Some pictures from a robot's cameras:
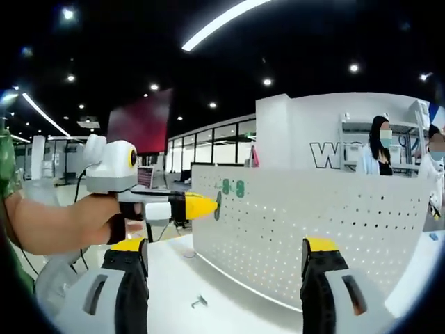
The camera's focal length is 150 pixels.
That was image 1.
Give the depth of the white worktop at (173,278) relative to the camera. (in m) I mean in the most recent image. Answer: 0.38
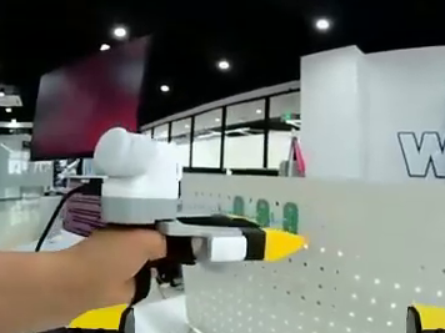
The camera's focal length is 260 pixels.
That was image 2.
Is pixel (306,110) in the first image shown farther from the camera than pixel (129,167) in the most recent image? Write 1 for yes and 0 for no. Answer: 1
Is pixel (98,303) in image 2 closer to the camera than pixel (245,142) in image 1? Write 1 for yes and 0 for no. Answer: 1
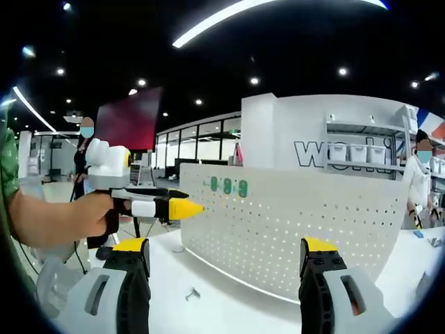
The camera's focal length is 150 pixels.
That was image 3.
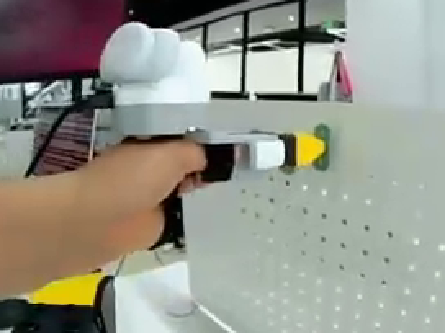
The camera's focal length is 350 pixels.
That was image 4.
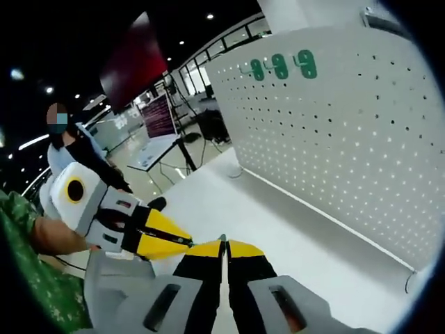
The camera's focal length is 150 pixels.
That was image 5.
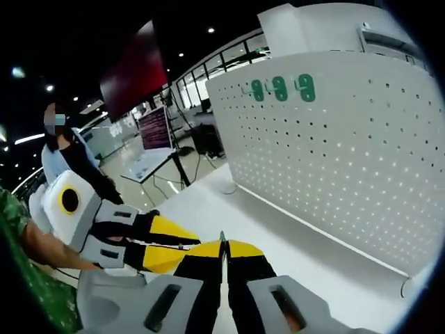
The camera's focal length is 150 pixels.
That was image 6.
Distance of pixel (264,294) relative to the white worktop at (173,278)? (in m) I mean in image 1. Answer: 0.30
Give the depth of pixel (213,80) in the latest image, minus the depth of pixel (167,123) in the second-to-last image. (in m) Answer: -0.38
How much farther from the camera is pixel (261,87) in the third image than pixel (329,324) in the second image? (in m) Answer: 2.49
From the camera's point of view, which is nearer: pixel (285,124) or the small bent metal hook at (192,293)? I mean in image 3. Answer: small bent metal hook at (192,293)
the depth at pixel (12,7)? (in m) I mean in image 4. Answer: 0.80
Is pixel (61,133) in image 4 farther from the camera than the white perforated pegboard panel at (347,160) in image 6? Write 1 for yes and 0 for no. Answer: 1
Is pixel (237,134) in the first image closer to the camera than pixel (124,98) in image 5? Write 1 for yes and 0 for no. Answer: 0
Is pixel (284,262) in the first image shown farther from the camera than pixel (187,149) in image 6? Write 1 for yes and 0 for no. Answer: 0
